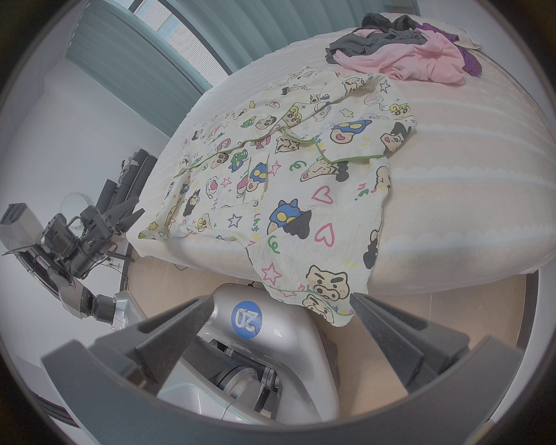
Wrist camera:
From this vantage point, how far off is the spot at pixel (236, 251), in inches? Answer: 8.3 inches
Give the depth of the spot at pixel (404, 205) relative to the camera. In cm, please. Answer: 12.3 centimeters
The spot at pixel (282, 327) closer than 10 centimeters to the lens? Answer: no
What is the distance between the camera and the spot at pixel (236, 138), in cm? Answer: 31.3 centimeters
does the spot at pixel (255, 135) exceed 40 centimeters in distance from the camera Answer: no
